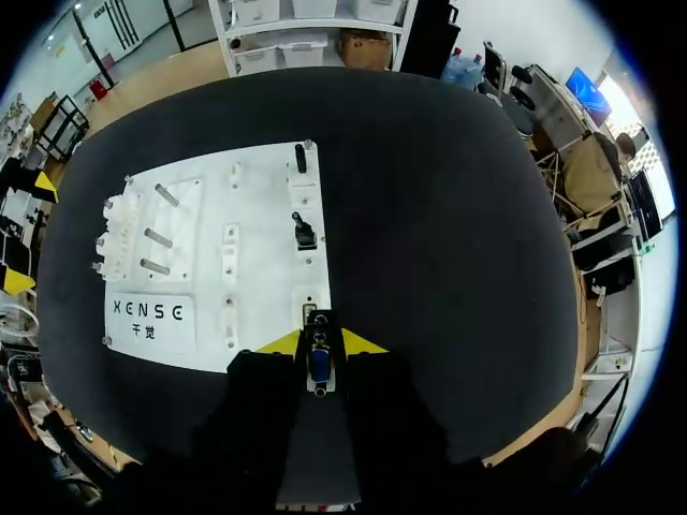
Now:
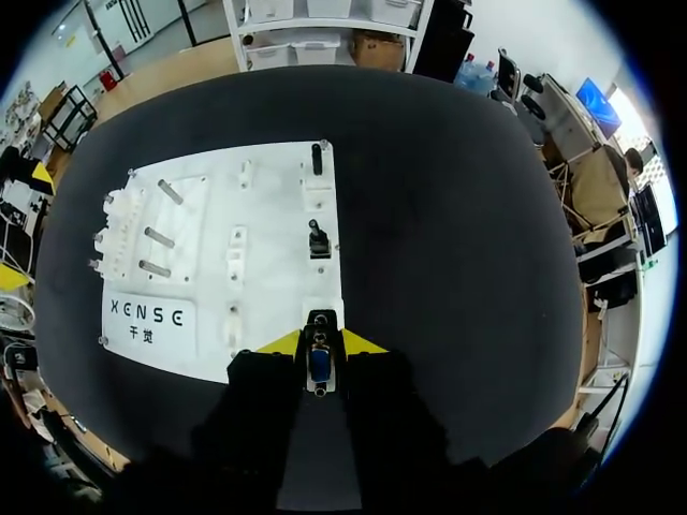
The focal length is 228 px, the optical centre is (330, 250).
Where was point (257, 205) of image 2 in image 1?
[247, 204]
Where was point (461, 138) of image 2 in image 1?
[442, 132]
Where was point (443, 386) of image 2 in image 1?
[433, 370]
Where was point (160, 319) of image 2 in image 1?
[161, 315]
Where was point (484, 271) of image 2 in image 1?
[468, 258]
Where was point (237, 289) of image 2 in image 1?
[232, 282]
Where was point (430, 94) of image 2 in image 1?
[413, 91]
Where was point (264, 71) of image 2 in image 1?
[253, 75]
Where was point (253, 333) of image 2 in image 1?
[249, 323]
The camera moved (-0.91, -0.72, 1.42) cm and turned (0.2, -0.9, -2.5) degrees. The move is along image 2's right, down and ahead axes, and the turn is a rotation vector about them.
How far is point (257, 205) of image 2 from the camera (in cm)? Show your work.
Match in image 1: (247, 204)
Lens distortion: small
With the camera's turn undone = (247, 204) rotated by (-0.2, 0.9, 2.5) degrees = (253, 202)
Disparity in x = 253 - 257 = -4 px, too small to triangulate
Depth ≈ 21.4 cm
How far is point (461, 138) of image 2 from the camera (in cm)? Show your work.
Match in image 1: (442, 132)
Lens distortion: too large to triangulate
Depth ≈ 26.8 cm
